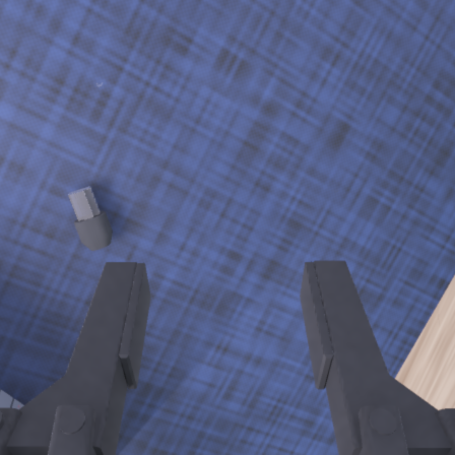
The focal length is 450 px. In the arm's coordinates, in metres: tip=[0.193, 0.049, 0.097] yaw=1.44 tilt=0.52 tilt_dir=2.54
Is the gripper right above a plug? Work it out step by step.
Plug: pixel (90, 219)
Spot straight below the gripper: (160, 188)
Error right in the picture ≈ -0.039 m
Error up in the picture ≈ -0.012 m
Picture right, in the arm's axes = (cos(yaw), sin(yaw)) = (cos(1.44), sin(1.44)) = (0.130, 0.991)
Picture up, in the arm's axes = (-sin(yaw), cos(yaw)) = (-0.991, 0.130)
Move = error right × picture right + error up × picture up = -0.039 × (0.130, 0.991) + (-0.012) × (-0.991, 0.130) = (0.007, -0.040) m
Goal = tip + move = (0.193, 0.049) + (0.007, -0.040) = (0.200, 0.009) m
Distance to move = √(0.007² + (-0.040)²) = 0.041 m
Lined up (within 0.02 m)? 0.041 ≥ 0.02, so no
